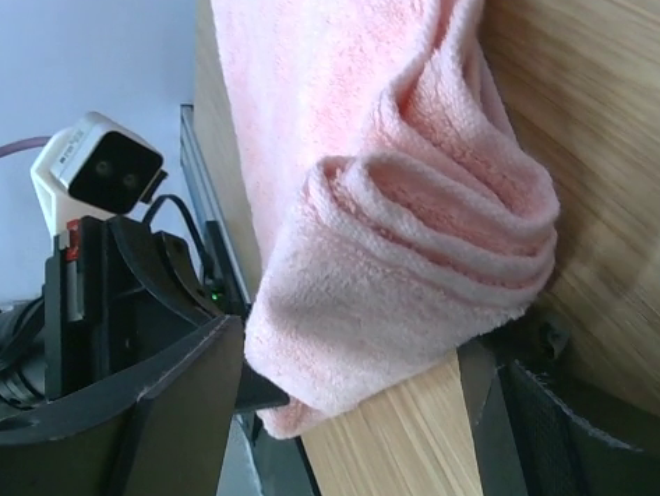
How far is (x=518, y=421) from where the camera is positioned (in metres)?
0.10

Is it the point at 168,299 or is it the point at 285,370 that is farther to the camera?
the point at 168,299

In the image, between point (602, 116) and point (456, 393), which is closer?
point (602, 116)

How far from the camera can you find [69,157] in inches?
11.11

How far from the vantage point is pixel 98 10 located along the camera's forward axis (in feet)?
1.81

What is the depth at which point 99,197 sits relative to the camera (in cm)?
29.1

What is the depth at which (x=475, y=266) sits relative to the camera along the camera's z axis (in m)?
0.11

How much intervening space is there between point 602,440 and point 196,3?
58.1cm

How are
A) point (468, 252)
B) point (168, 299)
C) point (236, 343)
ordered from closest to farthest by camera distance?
point (468, 252)
point (236, 343)
point (168, 299)

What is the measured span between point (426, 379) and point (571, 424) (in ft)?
0.33

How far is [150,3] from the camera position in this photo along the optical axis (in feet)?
1.84

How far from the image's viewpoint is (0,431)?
0.07 metres

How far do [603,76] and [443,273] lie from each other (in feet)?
0.16

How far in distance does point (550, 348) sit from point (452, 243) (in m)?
0.04

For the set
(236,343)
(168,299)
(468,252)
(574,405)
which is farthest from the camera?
(168,299)

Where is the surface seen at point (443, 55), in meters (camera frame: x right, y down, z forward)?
(0.024, -0.040, 0.114)

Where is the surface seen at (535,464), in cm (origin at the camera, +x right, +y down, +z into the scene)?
(3.5, 3.7, 8.9)

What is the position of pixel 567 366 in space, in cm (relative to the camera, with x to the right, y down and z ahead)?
(5.3, 2.7, 11.9)

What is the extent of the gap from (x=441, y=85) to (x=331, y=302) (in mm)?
52

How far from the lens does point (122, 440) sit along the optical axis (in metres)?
0.08

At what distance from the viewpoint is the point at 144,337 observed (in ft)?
0.83

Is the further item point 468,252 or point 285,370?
point 285,370

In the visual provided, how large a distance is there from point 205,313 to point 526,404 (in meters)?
0.19
